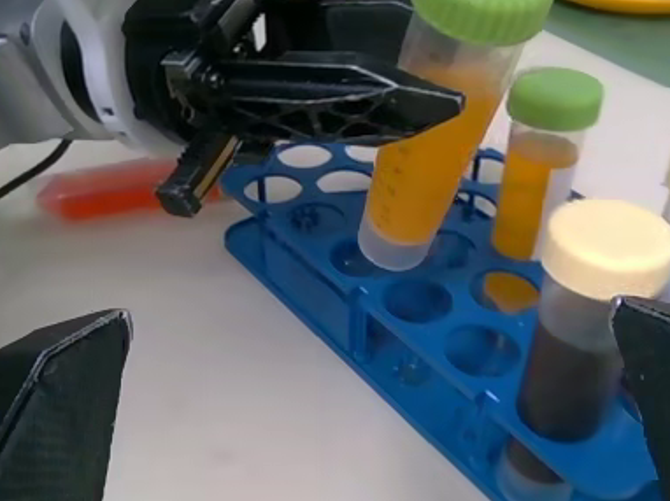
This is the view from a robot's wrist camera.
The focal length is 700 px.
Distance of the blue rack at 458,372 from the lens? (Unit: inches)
About 9.5 inches.

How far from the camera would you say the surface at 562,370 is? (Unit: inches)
About 8.0 inches.

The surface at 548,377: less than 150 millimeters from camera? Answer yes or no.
No.

